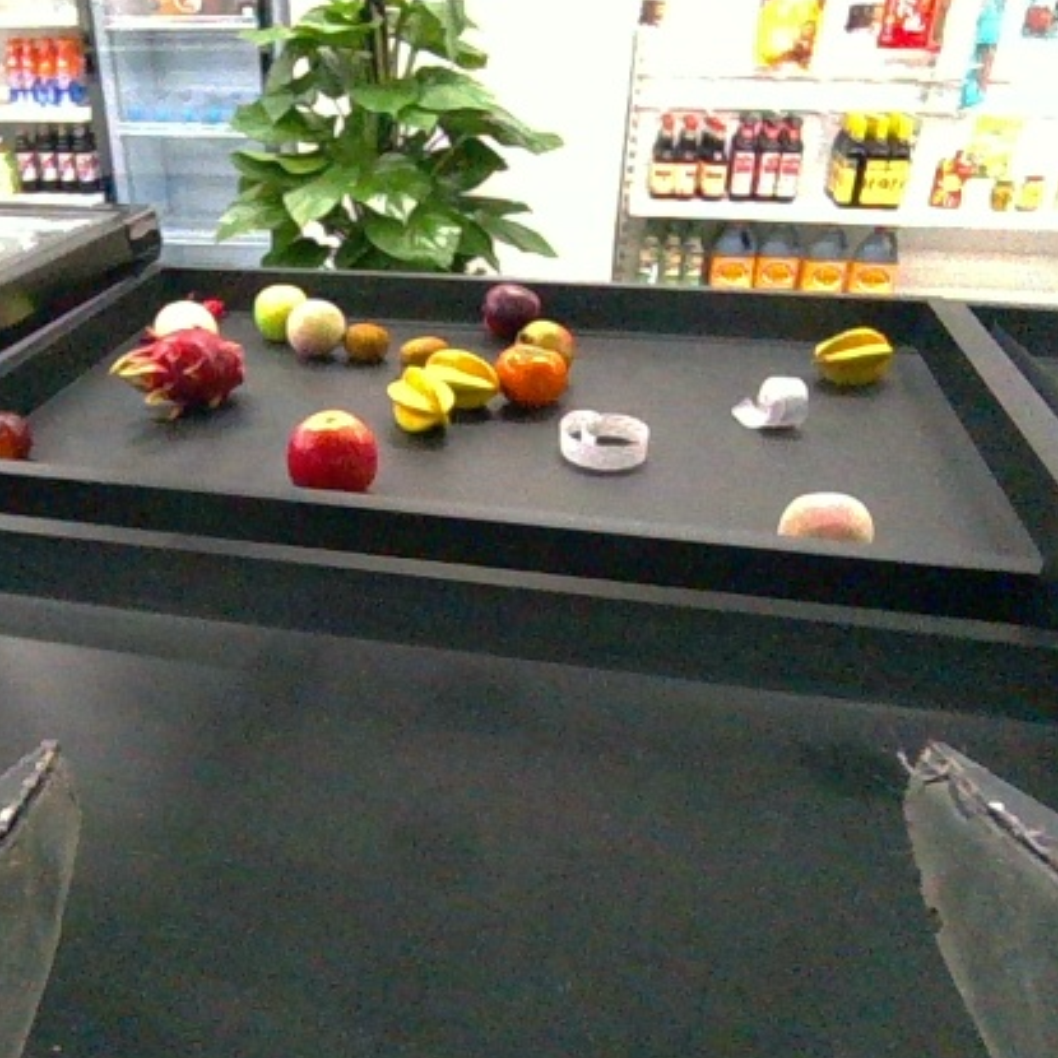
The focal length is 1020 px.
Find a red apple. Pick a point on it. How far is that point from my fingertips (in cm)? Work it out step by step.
Where the fingertips would meet: pixel (466, 768), depth ~ 10.0 cm
Red apple: pixel (330, 444), depth ~ 104.5 cm
Forward = object depth - fingertip depth = 104.5 - 10.0 = 94.5 cm
Right of the fingertips ~ -6.6 cm
Down from the fingertips ~ -12.1 cm
Total distance = sqrt(forward**2 + right**2 + down**2) = sqrt(94.5**2 + (-6.6)**2 + (-12.1)**2) = 95.5 cm
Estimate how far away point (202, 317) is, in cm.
139.2
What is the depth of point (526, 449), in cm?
116.0
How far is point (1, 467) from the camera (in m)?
0.99
